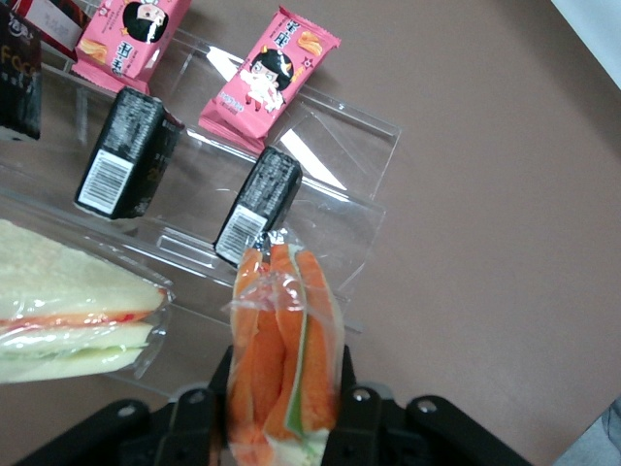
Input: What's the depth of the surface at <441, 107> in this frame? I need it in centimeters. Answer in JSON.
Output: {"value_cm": 37.9}
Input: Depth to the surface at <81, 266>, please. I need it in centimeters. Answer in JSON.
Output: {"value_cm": 18.9}
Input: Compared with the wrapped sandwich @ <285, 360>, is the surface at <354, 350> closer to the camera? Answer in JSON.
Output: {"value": false}
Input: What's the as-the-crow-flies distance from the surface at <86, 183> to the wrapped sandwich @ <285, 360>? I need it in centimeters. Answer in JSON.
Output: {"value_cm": 16.5}
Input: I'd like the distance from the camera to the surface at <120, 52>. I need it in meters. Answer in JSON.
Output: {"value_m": 0.283}
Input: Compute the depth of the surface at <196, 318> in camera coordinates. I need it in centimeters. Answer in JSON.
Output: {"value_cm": 36.0}
